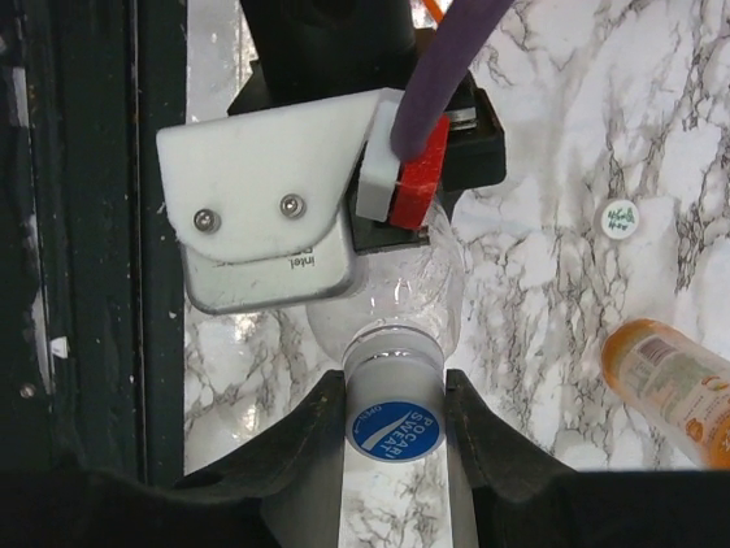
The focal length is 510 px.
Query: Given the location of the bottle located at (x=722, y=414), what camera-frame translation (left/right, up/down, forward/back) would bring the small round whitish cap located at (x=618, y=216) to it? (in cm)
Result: right by 2, down by 12, back by 10
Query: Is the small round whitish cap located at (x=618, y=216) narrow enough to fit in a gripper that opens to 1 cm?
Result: no
